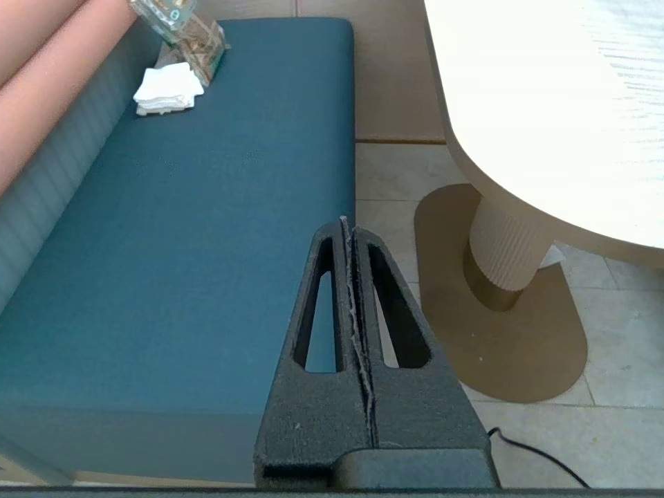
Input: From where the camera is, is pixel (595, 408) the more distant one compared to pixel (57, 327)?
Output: Yes
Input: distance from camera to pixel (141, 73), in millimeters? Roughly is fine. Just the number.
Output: 1057
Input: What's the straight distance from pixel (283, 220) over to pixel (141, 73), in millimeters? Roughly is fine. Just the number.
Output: 608
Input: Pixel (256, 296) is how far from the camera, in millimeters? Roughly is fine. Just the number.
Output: 666
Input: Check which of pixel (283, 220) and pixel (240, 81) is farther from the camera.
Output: pixel (240, 81)
